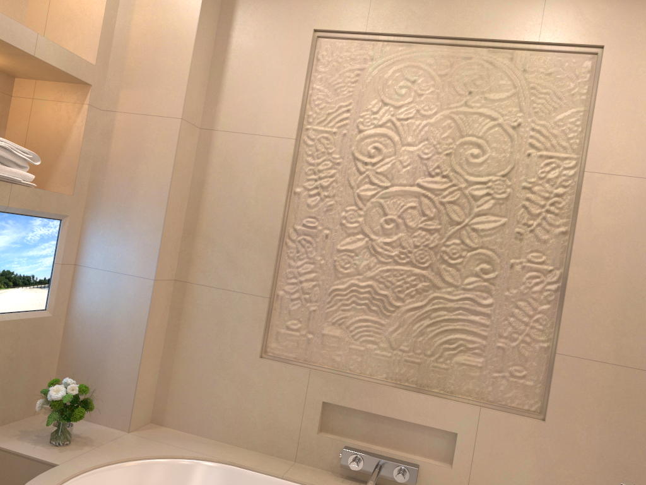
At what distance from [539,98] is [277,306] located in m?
1.26

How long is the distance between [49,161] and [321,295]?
122cm

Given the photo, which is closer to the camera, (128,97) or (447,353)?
(447,353)

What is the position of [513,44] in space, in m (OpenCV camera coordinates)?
(0.70, -0.72, 2.05)

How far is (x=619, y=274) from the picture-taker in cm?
190

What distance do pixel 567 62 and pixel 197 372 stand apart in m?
1.84

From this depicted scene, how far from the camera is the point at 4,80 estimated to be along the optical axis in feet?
7.43

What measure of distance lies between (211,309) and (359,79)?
3.59 feet

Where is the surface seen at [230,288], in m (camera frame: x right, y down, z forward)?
(-0.37, 0.19, 2.26)

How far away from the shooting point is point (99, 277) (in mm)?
2245

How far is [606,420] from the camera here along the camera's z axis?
6.19 feet

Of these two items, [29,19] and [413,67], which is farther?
[29,19]

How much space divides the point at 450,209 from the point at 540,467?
95 cm

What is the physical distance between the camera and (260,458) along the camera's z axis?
2136mm

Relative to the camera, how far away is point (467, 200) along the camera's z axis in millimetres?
2069

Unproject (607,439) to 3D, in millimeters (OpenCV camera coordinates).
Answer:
(956, 663, 1882)

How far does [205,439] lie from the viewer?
2.23 metres

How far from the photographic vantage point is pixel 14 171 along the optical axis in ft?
6.34

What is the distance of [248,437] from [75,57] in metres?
1.60

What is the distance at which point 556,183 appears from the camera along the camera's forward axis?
1995 millimetres

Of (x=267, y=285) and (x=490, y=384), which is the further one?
(x=267, y=285)
